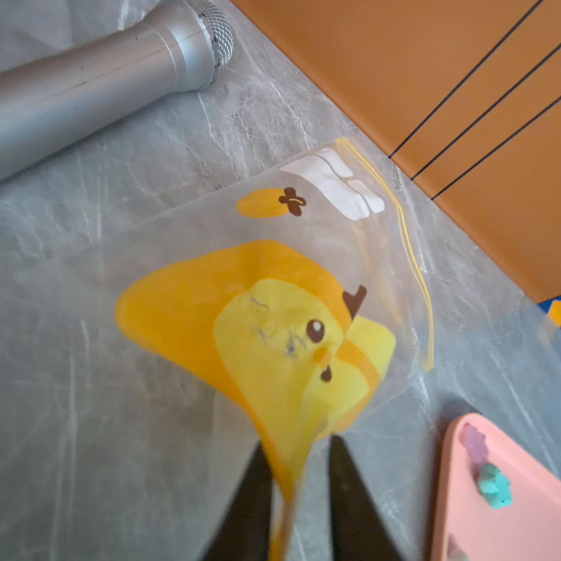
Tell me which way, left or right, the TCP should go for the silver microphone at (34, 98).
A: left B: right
A: left
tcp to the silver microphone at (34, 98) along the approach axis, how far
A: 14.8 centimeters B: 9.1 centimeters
B: 9.1 centimeters
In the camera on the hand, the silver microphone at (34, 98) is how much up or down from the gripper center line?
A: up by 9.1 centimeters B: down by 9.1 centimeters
A: up by 9.1 centimeters
